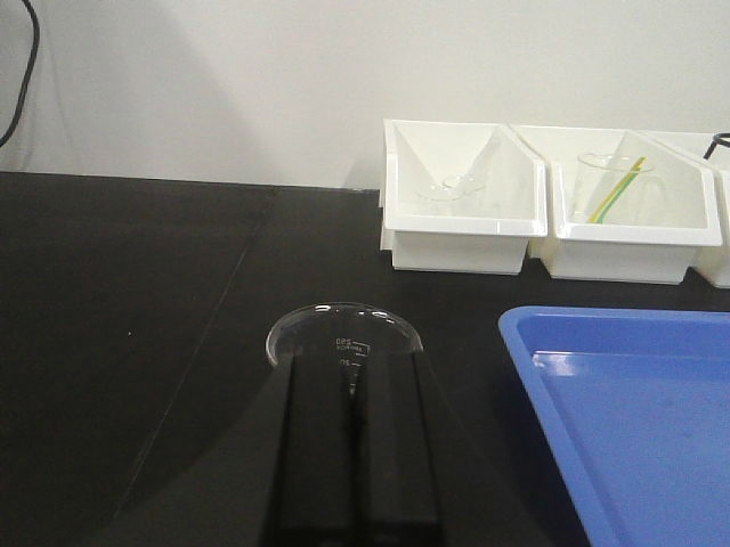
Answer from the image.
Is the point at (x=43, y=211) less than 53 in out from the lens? Yep
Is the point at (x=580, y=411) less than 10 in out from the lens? Nope
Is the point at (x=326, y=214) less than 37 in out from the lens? Yep
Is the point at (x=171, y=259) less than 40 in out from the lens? Yep
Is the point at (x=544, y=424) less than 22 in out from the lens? Yep
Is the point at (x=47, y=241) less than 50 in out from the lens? Yep
